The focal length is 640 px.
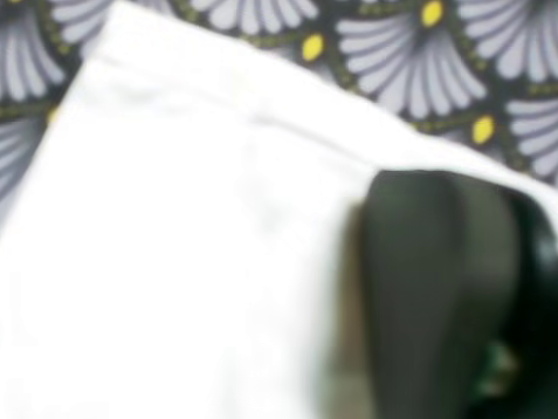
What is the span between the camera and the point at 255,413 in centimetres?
11.2

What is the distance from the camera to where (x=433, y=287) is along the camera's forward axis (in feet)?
0.273

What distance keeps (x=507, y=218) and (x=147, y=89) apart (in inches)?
2.88

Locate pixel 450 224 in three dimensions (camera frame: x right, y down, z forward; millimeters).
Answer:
(20, 2, 82)

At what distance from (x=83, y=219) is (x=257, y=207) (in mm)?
33

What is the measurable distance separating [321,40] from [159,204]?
0.048m

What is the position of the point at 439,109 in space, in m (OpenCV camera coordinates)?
(0.031, -0.020, 0.136)

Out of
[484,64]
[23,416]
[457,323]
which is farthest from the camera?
[484,64]

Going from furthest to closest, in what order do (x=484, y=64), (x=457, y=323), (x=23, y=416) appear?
(x=484, y=64)
(x=23, y=416)
(x=457, y=323)

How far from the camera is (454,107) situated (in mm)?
137

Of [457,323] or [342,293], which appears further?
[342,293]

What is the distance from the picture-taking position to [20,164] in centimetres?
11.6

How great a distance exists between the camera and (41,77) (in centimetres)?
12.1

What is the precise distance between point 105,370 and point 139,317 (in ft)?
0.037

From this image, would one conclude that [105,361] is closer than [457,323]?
No

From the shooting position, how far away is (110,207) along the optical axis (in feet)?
0.382

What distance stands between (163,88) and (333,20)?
0.128 feet

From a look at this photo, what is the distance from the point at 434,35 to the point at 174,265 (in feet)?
0.237

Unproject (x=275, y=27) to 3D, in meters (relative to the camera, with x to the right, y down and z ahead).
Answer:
(-0.001, -0.037, 0.135)

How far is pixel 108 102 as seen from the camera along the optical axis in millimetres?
122

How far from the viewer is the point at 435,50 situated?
0.458ft

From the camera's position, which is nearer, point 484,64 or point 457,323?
point 457,323

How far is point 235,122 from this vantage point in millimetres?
125
